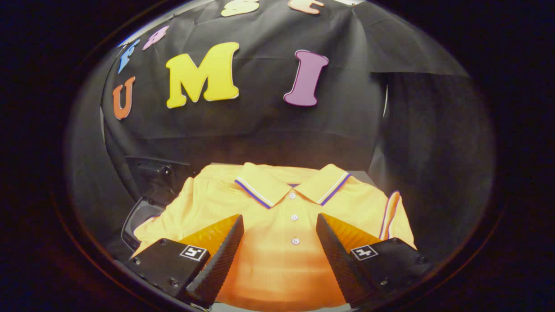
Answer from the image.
(1) Quick one: the surface at (262, 257) or the surface at (406, 156), which is farther out from the camera?
Solution: The surface at (406, 156) lies farther out.
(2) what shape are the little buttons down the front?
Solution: small and round
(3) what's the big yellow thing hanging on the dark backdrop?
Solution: a letter m
(4) please estimate depth for the surface at (307, 219)
Solution: 145 mm from the camera.
(5) Check which of the surface at (352, 83) and the yellow polo shirt at (278, 207) is farther from the camera.
Solution: It's the surface at (352, 83).
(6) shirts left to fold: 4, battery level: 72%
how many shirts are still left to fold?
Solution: there are 4 shirts left to fold.
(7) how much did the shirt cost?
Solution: i can't tell the shirt's price from the photo.
(8) Camera distance of the surface at (342, 83)?
Solution: Close to 480 mm.
